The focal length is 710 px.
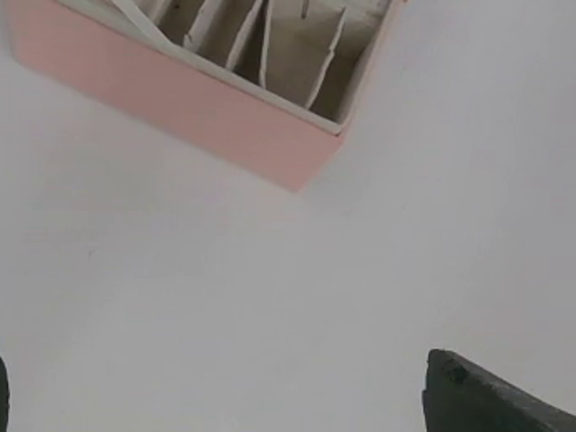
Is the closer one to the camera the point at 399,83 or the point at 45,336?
the point at 45,336

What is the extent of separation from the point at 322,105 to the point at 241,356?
0.449 feet

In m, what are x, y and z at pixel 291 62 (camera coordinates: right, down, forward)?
(0.001, -0.078, 0.377)

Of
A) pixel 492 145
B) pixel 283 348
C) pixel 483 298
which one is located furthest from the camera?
pixel 492 145

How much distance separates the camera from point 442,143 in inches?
17.44

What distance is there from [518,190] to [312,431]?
19.4cm

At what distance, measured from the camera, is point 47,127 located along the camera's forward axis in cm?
38.2

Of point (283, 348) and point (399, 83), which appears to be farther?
point (399, 83)

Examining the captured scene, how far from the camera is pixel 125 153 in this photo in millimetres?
389

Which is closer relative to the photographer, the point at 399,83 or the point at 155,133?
the point at 155,133

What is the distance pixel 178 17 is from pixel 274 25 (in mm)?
54

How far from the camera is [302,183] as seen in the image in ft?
1.29

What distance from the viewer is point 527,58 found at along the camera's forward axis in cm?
47.5

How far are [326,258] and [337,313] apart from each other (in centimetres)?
3.1

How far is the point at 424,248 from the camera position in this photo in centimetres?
42.1

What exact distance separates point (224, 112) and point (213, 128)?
22mm

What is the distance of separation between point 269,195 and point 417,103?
0.365 feet

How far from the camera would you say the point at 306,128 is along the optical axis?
33.6cm

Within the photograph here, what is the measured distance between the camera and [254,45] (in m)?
0.35

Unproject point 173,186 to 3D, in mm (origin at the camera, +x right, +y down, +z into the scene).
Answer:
(-63, -16, 391)

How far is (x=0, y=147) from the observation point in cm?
37.2

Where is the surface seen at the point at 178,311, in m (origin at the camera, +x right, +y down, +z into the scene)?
(-0.059, 0.051, 0.373)

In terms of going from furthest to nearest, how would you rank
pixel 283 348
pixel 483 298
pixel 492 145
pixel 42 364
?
pixel 492 145 → pixel 483 298 → pixel 283 348 → pixel 42 364
